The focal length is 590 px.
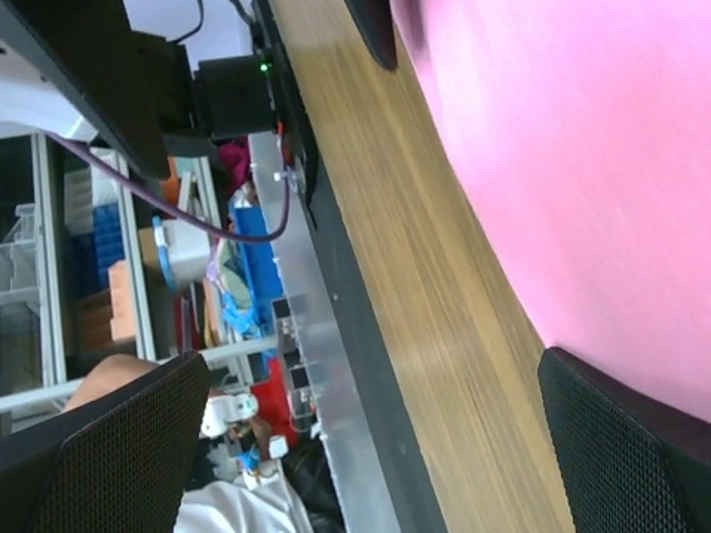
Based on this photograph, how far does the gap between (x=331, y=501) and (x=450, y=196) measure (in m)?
0.952

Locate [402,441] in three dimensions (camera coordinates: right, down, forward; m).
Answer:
(0.029, 0.108, 0.356)

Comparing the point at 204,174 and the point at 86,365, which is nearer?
the point at 86,365

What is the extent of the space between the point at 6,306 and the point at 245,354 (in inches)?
35.39

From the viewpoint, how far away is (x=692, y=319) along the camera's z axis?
0.095 metres

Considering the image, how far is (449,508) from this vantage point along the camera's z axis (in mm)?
285

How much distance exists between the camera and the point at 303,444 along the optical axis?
1094 millimetres

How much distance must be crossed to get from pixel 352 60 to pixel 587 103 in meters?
0.186

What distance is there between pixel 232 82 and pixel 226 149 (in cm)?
217.1

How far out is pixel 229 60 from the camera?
0.464 metres

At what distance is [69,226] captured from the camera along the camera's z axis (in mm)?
2458

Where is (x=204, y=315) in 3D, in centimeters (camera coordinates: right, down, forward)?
(-55.1, 18.0, 218.1)

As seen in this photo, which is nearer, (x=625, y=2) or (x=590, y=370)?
(x=625, y=2)

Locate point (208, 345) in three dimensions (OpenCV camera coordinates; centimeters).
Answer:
(-52.1, 28.1, 211.7)

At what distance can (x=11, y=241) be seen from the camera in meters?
2.382

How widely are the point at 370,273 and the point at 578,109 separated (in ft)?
0.774

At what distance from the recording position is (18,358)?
2149 millimetres

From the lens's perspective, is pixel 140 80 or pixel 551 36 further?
pixel 140 80

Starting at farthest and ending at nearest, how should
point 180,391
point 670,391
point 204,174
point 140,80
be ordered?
point 204,174, point 140,80, point 180,391, point 670,391

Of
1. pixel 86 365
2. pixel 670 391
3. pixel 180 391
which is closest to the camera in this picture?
pixel 670 391

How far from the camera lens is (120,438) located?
10.5 cm

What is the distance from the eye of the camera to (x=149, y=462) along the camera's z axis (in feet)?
0.380

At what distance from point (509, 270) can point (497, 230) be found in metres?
0.011
